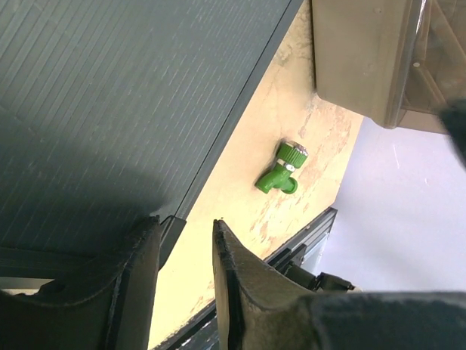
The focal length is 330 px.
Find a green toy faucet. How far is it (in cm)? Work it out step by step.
Location: (276, 179)
Opposite edges: (275, 188), (302, 146)
Size in the image = √((302 − 275)² + (188 − 146)²) = 50 px
Actual size ≈ 7.0 cm
Depth = focal length × actual size ÷ size in the image = 330 × 7.0 ÷ 50 = 46.2 cm
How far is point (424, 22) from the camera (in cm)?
31.5
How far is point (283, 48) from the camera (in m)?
0.377
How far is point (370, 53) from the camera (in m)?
0.368
